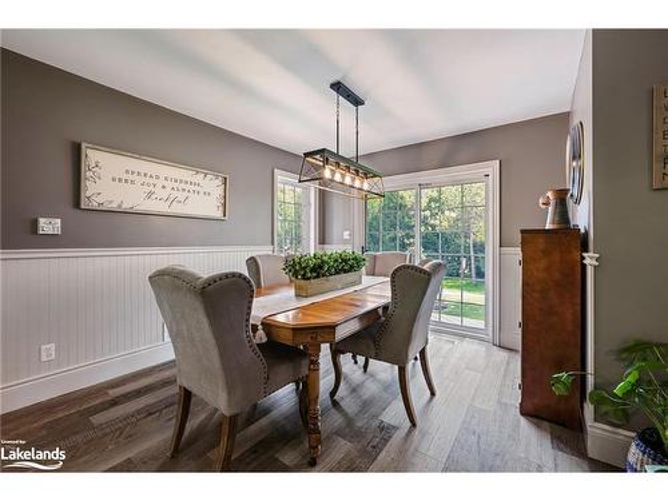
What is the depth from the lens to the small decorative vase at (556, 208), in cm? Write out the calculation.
Edges: (554, 188), (554, 228)
Real size across the line of sight ≈ 26.0 cm
Apparent size = 228 - 188 = 40 px
Focal length ≈ 280 px
Depth = focal length * real size / apparent size = 280 * 26.0 / 40 = 182.0 cm
